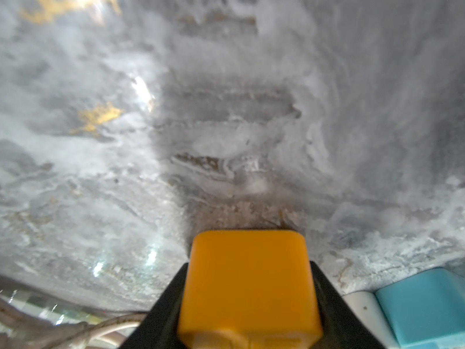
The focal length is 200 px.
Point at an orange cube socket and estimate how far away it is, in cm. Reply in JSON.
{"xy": [250, 302], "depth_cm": 6.5}
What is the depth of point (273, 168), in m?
0.063
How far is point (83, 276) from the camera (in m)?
0.099
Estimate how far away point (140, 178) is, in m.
0.061
